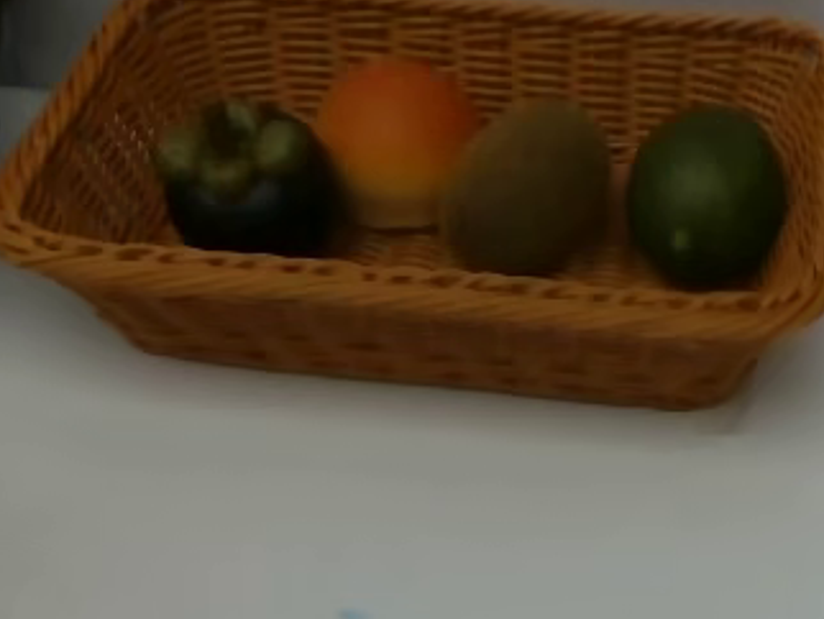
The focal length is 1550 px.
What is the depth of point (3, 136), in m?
0.688
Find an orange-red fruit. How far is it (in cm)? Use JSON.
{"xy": [397, 124], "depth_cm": 60.5}
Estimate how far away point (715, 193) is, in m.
0.576
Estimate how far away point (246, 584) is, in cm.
51.2
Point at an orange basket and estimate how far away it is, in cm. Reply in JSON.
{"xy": [392, 313], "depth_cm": 52.1}
